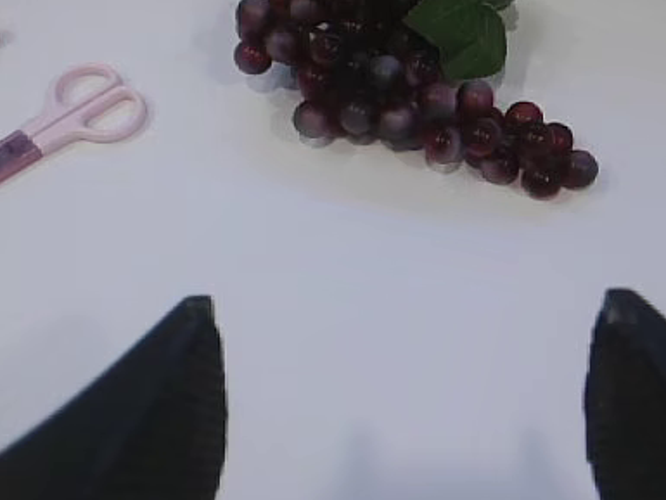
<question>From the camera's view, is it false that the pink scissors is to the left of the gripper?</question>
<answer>No.</answer>
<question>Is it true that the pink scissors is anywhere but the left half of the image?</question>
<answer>No.</answer>
